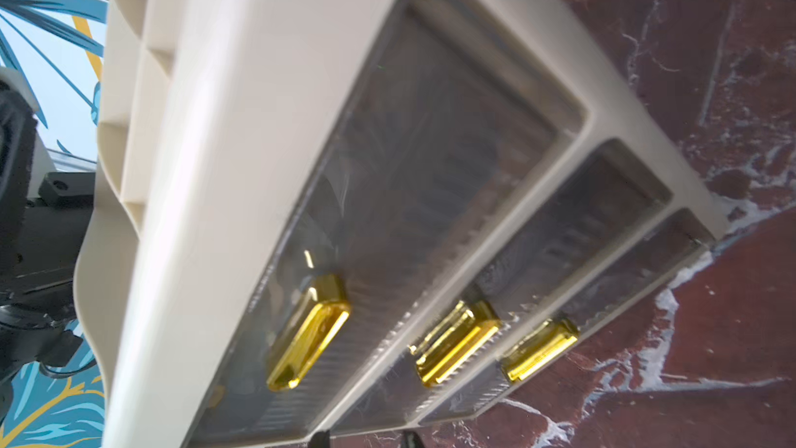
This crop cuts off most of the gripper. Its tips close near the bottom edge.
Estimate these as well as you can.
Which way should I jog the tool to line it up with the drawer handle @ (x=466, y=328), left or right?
For the drawer handle @ (x=466, y=328), it's right.
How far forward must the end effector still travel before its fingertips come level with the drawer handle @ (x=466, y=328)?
5.3 centimetres.
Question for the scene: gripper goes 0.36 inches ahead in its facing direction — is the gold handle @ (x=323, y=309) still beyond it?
Yes.
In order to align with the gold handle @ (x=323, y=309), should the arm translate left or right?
left
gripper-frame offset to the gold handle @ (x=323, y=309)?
The gripper should go 1.2 centimetres to the left, 3.1 centimetres up and 2.0 centimetres forward.
